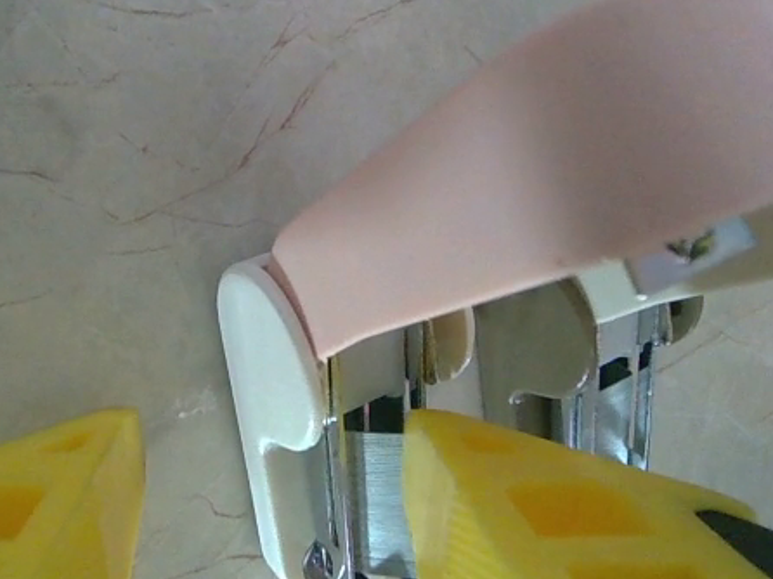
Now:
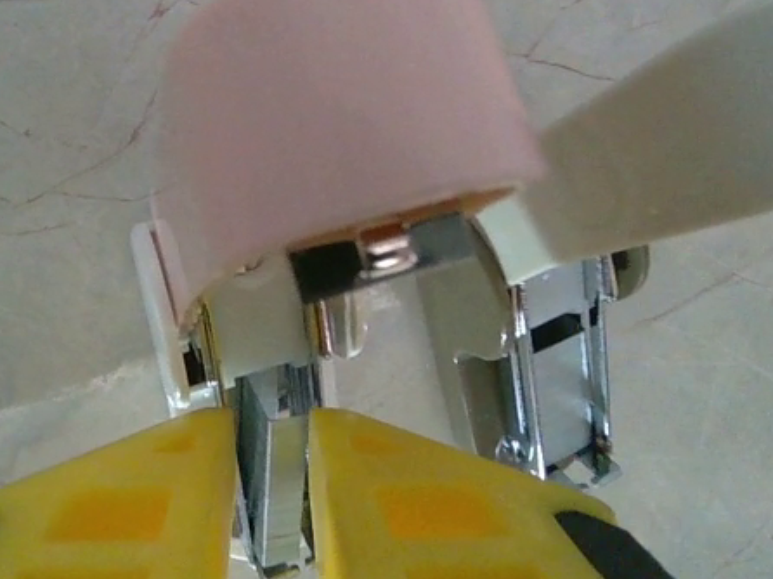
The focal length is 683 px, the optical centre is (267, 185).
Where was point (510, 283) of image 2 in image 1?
[598, 322]
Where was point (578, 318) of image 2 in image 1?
[626, 362]
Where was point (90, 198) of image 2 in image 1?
[195, 221]
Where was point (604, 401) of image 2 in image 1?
[643, 443]
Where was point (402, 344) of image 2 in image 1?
[455, 385]
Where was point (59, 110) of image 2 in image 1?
[179, 129]
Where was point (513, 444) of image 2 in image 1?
hidden
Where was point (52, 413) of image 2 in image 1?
hidden
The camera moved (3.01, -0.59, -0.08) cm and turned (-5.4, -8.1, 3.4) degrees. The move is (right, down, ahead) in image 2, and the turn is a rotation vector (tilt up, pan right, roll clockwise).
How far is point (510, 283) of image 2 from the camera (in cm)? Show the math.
In image 1: (598, 322)
Lens distortion: small
With the camera's turn undone = (598, 322) rotated by (5.4, 8.1, -3.4) degrees = (728, 241)
Parallax in x = 728 − 510 = 218 px
Pixels from centre = 728 − 267 = 461 px
Depth = (focal length × move right − pixels from centre × move ahead) ÷ parallax = (683 × 3.01 − 461 × (-0.08)) ÷ 218 = (2055.83 − (-36.88)) ÷ 218 = 2092.71 ÷ 218 = 9.6 cm
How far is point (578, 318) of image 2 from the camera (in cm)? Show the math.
In image 1: (626, 362)
Lens distortion: small
With the camera's turn undone = (626, 362) rotated by (5.4, 8.1, -3.4) degrees = (760, 282)
Parallax in x = 760 − 578 = 182 px
Pixels from centre = 760 − 267 = 493 px
Depth = (focal length × move right − pixels from centre × move ahead) ÷ parallax = (683 × 3.01 − 493 × (-0.08)) ÷ 182 = (2055.83 − (-39.44)) ÷ 182 = 2095.27 ÷ 182 = 11.5 cm
